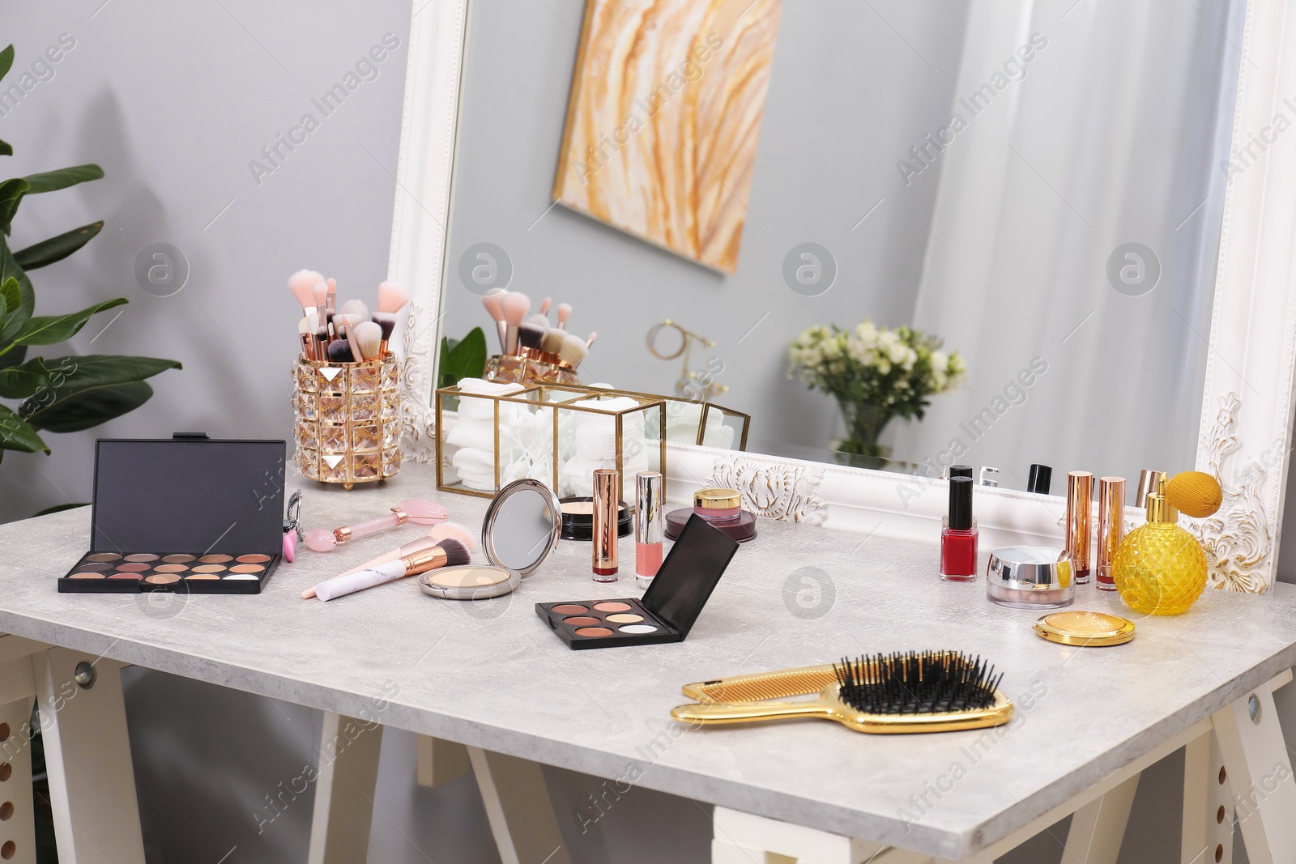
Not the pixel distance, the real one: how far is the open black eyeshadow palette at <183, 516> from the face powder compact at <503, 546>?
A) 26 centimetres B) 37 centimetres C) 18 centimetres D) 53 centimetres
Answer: A
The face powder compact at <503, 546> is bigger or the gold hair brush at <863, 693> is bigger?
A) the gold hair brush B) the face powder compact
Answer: A
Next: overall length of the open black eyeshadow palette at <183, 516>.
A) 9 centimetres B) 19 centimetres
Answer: B
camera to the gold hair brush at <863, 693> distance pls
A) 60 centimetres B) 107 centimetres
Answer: B
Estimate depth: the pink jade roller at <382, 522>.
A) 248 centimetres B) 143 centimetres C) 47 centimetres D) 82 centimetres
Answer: B
